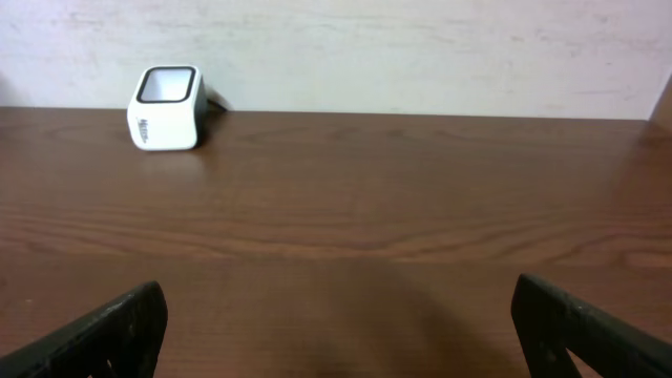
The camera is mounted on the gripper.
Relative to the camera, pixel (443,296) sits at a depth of 277 millimeters.
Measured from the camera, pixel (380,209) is 371 millimeters away.
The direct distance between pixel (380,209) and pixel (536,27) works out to 396 millimeters.
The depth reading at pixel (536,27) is 512 millimeters.
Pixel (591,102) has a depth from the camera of 573 millimeters.
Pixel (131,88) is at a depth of 571 millimeters.
